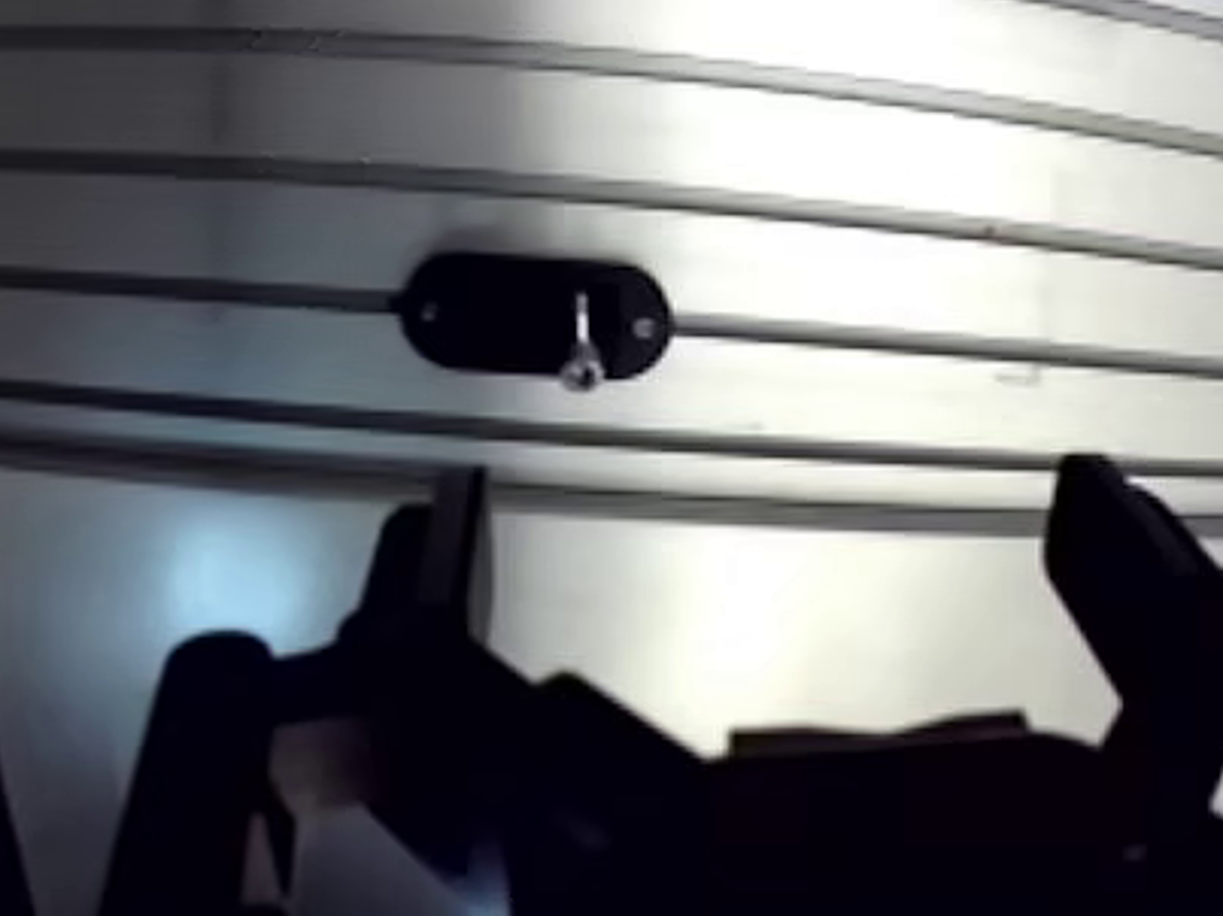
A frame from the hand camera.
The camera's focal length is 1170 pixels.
The slotted aluminium tabletop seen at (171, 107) is at a depth of 425 millimetres.
The low black oval holder is at a depth of 444 millimetres.
The small bright bolt is at a depth of 415 millimetres.
Measured across, the low black oval holder comes to 45 millimetres.
Based on the photo, the length of the low black oval holder is estimated at 110 millimetres.
